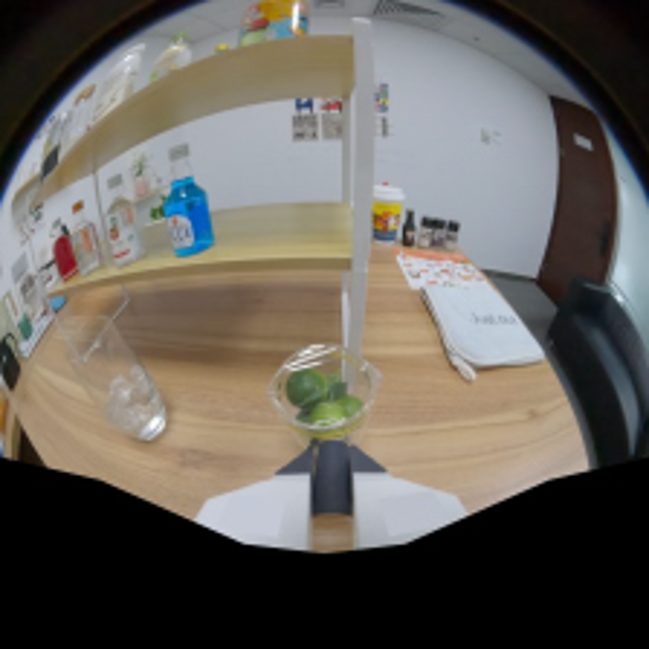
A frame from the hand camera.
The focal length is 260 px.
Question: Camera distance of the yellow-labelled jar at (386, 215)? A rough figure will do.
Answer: ~55 cm

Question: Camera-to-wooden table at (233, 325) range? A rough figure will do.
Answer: ~37 cm

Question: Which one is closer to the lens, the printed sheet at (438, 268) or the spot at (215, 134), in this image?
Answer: the printed sheet at (438, 268)

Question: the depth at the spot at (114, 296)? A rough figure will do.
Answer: ~46 cm

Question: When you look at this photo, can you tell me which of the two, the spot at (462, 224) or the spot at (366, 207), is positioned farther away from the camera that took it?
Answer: the spot at (462, 224)

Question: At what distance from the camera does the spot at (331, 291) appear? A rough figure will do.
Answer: ~44 cm

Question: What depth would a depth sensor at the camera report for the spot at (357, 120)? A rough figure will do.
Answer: ~11 cm

